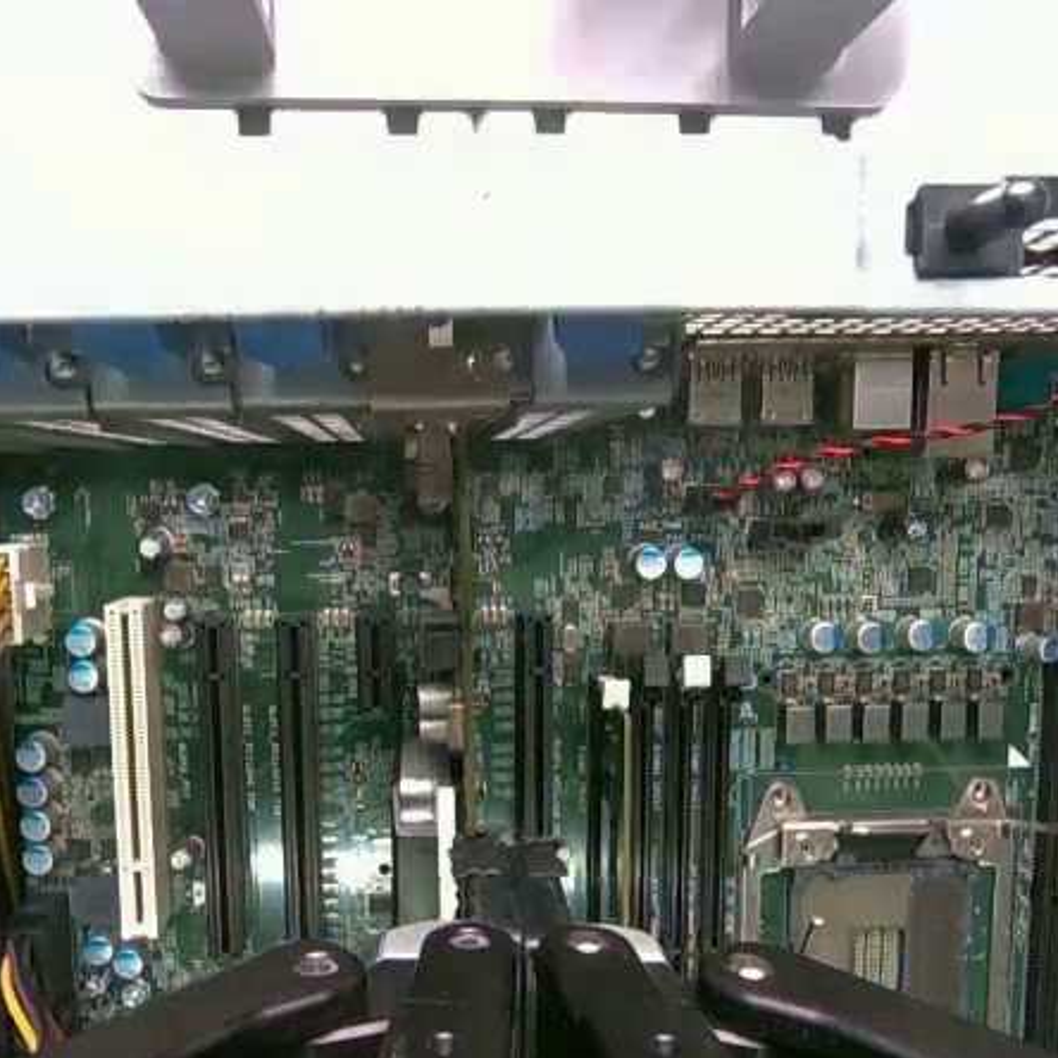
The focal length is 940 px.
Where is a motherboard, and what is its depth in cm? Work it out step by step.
Pixel: (735, 656)
Opposite edges: (14, 681), (1052, 700)
Apparent span = √((1052 - 14)² + (700 - 681)²) = 1038 px
Real span ≈ 27.7 cm
Distance from the camera = focal length × real span / apparent span = 940 × 27.7 / 1038 = 25.1 cm
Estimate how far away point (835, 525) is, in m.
0.244
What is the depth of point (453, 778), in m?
0.194
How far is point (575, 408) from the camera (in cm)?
14.2
